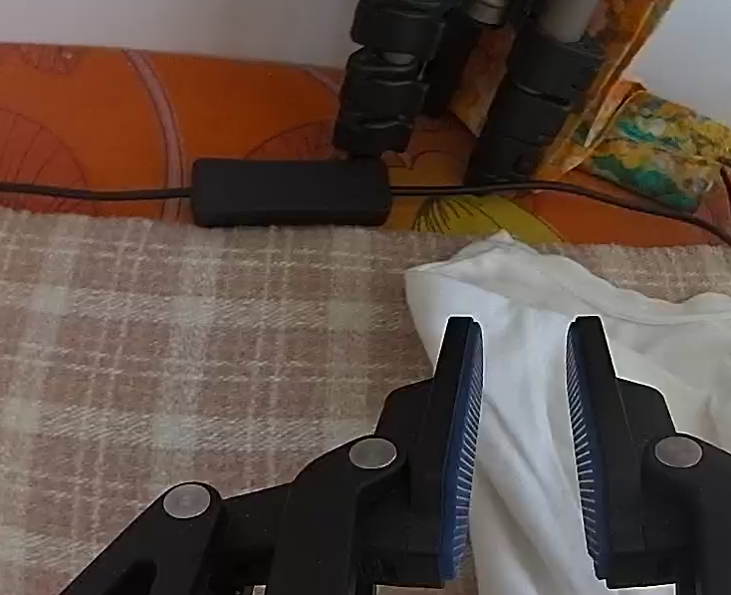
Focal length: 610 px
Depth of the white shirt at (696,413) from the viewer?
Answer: Depth: 18.9 centimetres.
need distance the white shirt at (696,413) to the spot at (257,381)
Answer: Somewhere around 14.5 centimetres.
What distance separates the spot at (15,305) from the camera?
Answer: About 17.7 centimetres from the camera.
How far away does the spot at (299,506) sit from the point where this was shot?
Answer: 7.5 centimetres, roughly.
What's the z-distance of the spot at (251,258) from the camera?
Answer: The depth is 19.9 centimetres.
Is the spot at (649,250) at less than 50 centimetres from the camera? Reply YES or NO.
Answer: YES
